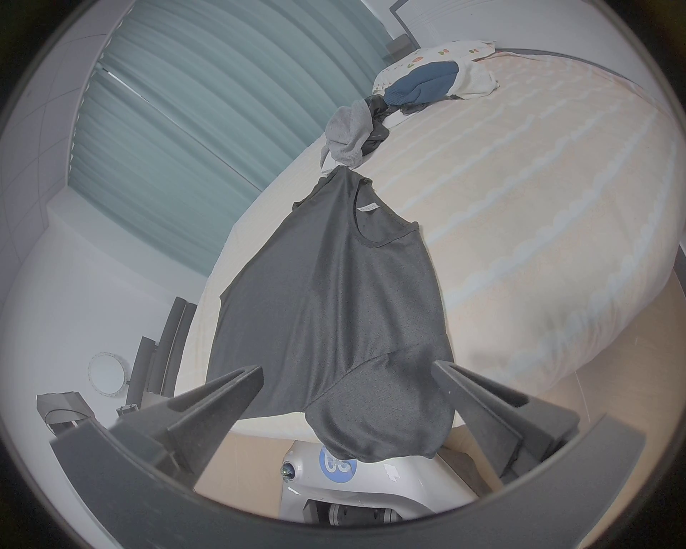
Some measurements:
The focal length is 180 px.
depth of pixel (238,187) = 150.5 centimetres
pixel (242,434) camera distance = 27.3 centimetres
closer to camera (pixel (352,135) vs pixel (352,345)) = Pixel (352,345)
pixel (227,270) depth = 78.4 centimetres
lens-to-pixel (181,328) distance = 171.0 centimetres
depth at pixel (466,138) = 23.0 centimetres
